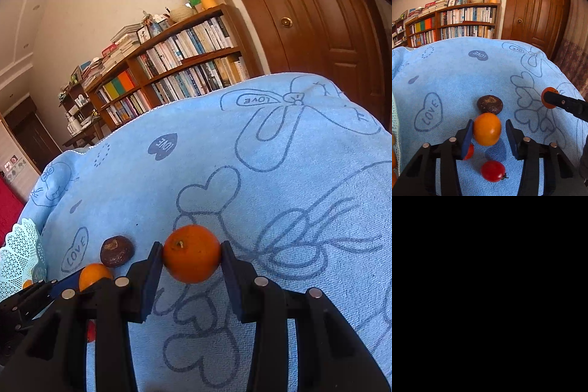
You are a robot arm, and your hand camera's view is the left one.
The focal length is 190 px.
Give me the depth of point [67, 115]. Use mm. I'd say 2163 millimeters.
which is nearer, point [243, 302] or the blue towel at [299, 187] Point [243, 302] is closest.
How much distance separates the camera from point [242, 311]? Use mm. Close to 64 millimeters.
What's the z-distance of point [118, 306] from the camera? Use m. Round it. I'd estimate 0.06 meters.
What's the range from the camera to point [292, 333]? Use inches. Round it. 3 inches.
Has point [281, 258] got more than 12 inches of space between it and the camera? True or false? false
